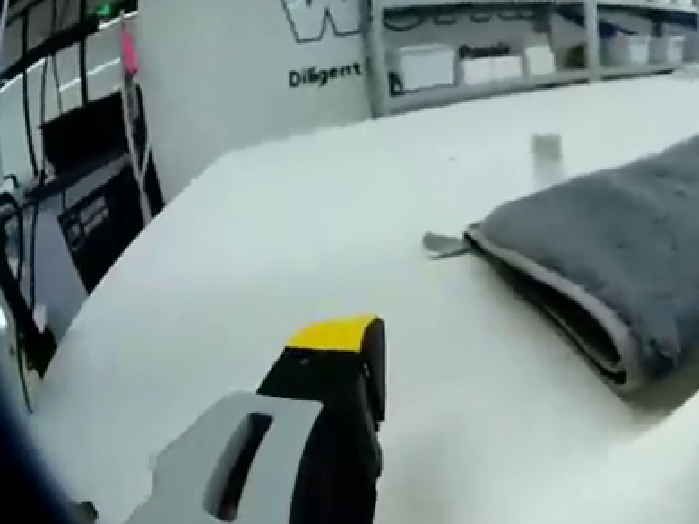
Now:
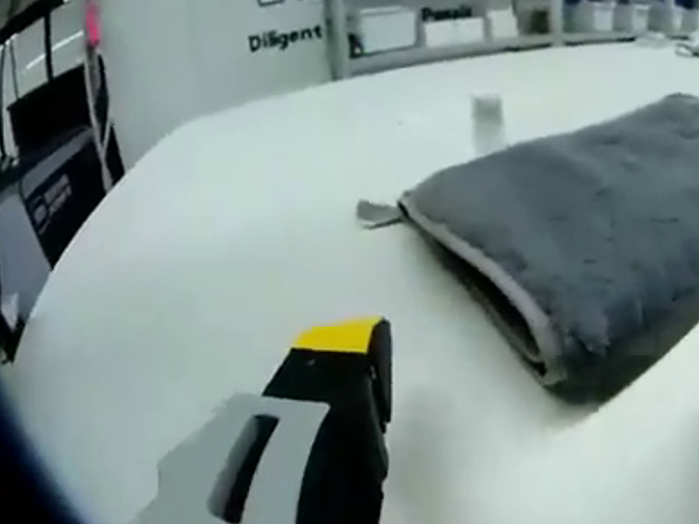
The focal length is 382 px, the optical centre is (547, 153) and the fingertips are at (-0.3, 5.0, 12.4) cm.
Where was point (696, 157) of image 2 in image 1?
out of view
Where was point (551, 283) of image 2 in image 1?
[627, 299]
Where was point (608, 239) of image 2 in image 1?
[670, 261]
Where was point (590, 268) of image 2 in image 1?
[656, 287]
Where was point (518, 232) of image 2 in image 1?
[589, 257]
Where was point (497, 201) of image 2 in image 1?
[564, 231]
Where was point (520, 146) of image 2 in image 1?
[581, 178]
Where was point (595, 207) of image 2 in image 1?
[656, 233]
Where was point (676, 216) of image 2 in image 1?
out of view
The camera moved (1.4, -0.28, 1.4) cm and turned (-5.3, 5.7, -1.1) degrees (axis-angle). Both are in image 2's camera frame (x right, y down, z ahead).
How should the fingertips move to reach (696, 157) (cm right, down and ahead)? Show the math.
Same point in image 1: out of view, so can't triangulate
Depth by eye ≈ 26.5 cm
Right of the camera ≈ 10.9 cm
Down from the camera ≈ 0.2 cm
Offset = (right, down, depth) − fingertips = (10.9, 0.2, 26.5) − (-0.3, 5.0, 12.4) = (11.2, -4.8, 14.1) cm
Would the fingertips close on that exact spot? no
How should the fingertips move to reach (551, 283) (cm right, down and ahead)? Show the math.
Same point in image 1: (627, 299)
Lens distortion: too large to triangulate
Depth by eye ≈ 13.9 cm
Right of the camera ≈ 0.1 cm
Down from the camera ≈ 4.9 cm
Offset = (right, down, depth) − fingertips = (0.1, 4.9, 13.9) − (-0.3, 5.0, 12.4) = (0.4, -0.1, 1.5) cm
Would the fingertips close on that exact spot? maybe
